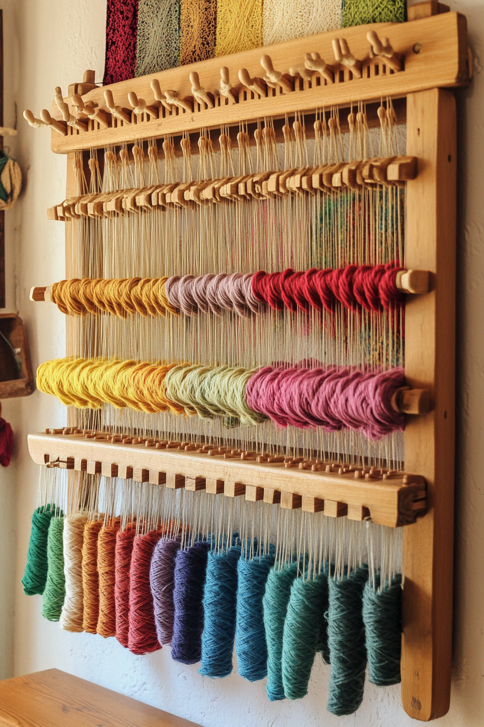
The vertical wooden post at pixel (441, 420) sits 4.9 ft from the camera.
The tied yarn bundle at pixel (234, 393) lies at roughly 5.3 ft from the camera.
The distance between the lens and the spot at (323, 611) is 5.1 ft.
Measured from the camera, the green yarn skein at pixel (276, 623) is 5.2 ft away.
